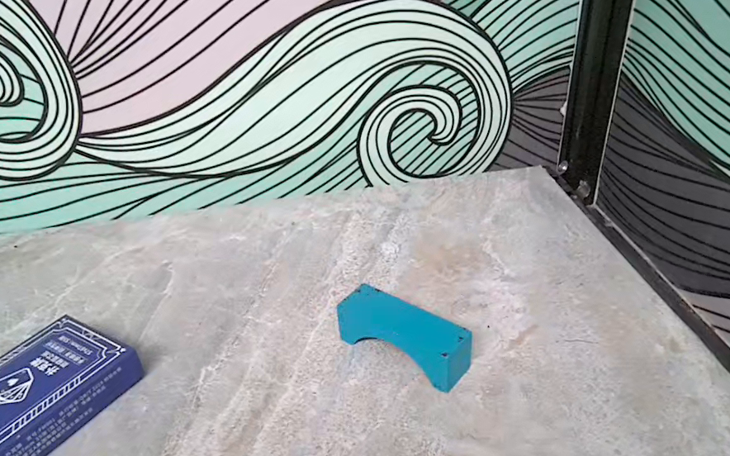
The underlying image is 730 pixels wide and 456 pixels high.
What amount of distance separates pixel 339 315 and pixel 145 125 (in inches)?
9.83

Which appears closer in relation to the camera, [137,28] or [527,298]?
[527,298]

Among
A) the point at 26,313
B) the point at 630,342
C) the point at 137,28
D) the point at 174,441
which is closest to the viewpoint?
the point at 174,441

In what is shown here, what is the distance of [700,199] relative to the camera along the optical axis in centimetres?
39.3

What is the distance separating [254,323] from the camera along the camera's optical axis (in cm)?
37.2

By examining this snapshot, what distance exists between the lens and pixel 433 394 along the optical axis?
0.305m

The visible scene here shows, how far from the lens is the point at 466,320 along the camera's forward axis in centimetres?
36.2

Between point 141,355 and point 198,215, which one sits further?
point 198,215

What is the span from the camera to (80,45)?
46.3 centimetres

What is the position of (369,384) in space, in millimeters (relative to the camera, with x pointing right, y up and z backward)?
(4, -85, -316)

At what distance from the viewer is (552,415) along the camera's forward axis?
11.32 inches

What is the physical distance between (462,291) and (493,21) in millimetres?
239

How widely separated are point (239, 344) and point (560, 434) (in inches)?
7.92

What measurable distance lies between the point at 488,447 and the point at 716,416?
128 mm

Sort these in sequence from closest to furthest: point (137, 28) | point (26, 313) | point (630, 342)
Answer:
point (630, 342) → point (26, 313) → point (137, 28)

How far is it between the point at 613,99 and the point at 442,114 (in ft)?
0.502

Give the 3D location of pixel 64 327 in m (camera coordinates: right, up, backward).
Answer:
(-0.179, -0.058, -0.348)

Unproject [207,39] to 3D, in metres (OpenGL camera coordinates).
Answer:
(-0.120, 0.134, -0.473)

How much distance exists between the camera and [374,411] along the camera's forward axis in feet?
0.977

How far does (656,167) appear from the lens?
0.436 m

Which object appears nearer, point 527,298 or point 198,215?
point 527,298

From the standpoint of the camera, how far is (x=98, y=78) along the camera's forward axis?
47.4 cm

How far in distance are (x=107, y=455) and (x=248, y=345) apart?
99mm
